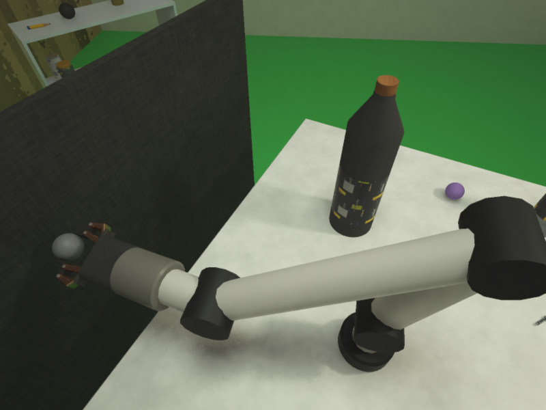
Looking at this photo, is the spot at pixel (434, 297) farther from the camera than the ball near (67, 247)? True or false?
False.
More than 100 cm between the camera and the spot at pixel (271, 203)? True or false?
False.
What's the depth to the bottle near (366, 160), in cm? Round it.
52
How far away does the spot at pixel (377, 169) sit from the point where this was shot, in cm? Round it.
53
How far away from the viewer does the spot at pixel (192, 385) sit, in cm? Round it.
49
